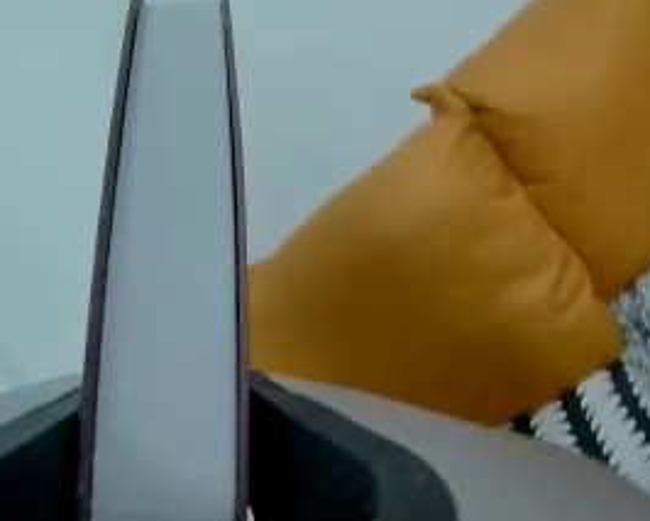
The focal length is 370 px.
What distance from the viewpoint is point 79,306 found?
706 millimetres

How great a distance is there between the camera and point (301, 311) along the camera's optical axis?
0.484 m

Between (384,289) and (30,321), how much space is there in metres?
0.835

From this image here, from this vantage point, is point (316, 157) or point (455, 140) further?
point (316, 157)

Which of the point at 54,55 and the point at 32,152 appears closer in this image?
the point at 54,55

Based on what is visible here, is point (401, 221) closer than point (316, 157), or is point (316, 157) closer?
point (401, 221)

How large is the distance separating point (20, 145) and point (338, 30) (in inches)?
25.45

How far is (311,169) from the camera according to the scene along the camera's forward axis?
1.963 feet

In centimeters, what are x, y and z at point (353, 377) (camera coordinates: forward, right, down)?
(48.6, 3.8, 14.6)

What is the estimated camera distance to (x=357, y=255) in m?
0.448

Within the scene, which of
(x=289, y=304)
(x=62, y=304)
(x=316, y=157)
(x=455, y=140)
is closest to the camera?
(x=455, y=140)

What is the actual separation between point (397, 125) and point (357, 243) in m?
0.238

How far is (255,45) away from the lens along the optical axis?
0.508 meters

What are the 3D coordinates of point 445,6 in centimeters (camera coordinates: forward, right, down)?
(50.6, 21.1, -36.6)

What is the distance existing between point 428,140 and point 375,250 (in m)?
0.137

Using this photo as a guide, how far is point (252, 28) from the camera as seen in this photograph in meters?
0.496

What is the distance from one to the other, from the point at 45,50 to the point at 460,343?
79.6 centimetres

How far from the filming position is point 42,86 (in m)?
0.493

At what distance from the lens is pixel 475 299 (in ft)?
1.389

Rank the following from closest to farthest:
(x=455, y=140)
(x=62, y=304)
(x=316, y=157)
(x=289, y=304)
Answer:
(x=455, y=140) → (x=289, y=304) → (x=316, y=157) → (x=62, y=304)

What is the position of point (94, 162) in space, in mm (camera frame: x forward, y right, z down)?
(567, -415, -173)

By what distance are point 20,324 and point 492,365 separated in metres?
0.981

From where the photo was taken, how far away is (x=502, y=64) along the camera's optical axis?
1.338ft
